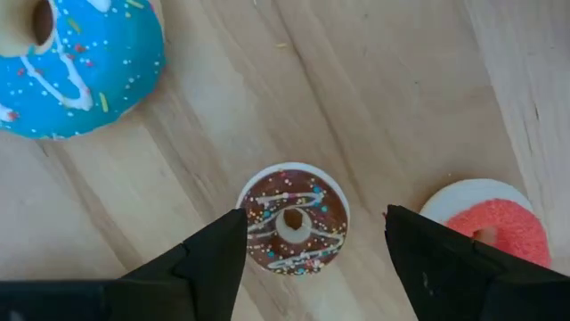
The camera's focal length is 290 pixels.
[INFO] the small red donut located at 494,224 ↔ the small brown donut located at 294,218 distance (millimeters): 80
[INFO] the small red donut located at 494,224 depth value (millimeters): 113
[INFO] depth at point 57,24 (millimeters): 90
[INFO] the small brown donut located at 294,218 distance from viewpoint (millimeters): 121
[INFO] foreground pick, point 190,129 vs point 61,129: point 61,129
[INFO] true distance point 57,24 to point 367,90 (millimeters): 111
